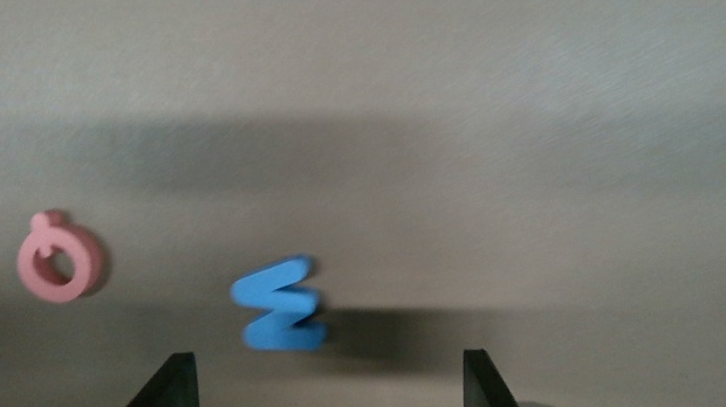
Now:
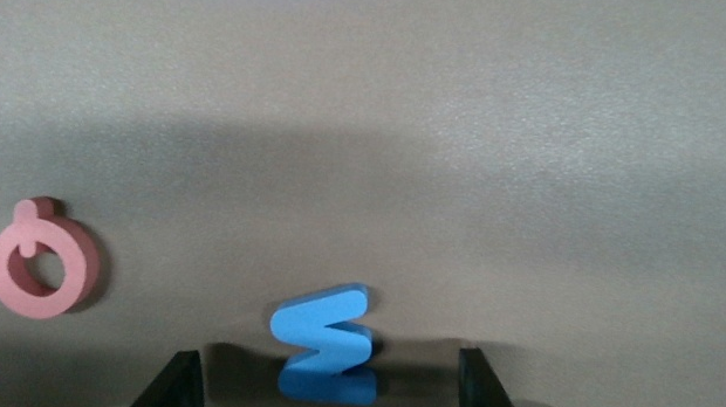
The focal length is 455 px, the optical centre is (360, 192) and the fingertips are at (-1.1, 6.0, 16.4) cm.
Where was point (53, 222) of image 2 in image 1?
[62, 228]
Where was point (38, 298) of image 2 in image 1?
[57, 287]
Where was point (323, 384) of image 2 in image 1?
[280, 335]
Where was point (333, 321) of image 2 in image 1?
[280, 285]
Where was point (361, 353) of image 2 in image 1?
[305, 310]
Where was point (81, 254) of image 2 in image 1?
[85, 251]
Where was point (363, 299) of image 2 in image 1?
[303, 266]
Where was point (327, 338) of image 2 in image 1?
[277, 299]
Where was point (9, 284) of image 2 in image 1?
[35, 277]
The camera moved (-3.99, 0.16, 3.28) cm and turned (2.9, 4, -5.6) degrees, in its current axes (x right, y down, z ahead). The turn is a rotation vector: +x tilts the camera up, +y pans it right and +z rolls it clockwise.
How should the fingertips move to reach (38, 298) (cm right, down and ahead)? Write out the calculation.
Match in image 1: (57, 287)
Lens distortion: small
Without the rotation = (57, 287) rotated by (-2.9, -4, 5.6) degrees = (-4, 283)
Shift in x = -4 − 38 = -42 px
Pixels from centre = -4 − 360 = -364 px
Depth = (focal length × move right − pixels from centre × move ahead) / shift = (455 × (-3.99) − (-364) × 3.28) / (-42) = (-1815.45 − (-1193.92)) / (-42) = -621.53 / (-42) = 14.8 cm
Right of the camera ≈ -10.7 cm
Down from the camera ≈ 3.6 cm
Offset = (right, down, depth) − fingertips = (-10.7, 3.6, 14.8) − (-1.1, 6.0, 16.4) = (-9.6, -2.4, -1.6) cm
If I closed now, would that point be between the fingertips? no
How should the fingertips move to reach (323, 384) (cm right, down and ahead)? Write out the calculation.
Match in image 1: (280, 335)
Lens distortion: small
Without the rotation = (280, 335) rotated by (-2.9, -4, 5.6) degrees = (230, 353)
Shift in x = 230 − 323 = -93 px
Pixels from centre = 230 − 360 = -130 px
Depth = (focal length × move right − pixels from centre × move ahead) / shift = (455 × (-3.99) − (-130) × 3.28) / (-93) = (-1815.45 − (-426.4)) / (-93) = -1389.05 / (-93) = 14.9 cm
Right of the camera = (x − centre x) × depth / focal length = (323 − 360) × 14.9 / 455 = -1.2 cm
Down from the camera = (y − centre y) × depth / focal length = (384 − 192) × 14.9 / 455 = 6.3 cm
Offset = (right, down, depth) − fingertips = (-1.2, 6.3, 14.9) − (-1.1, 6.0, 16.4) = (-0.1, 0.3, -1.5) cm
If I closed now, would that point be between the fingertips? yes
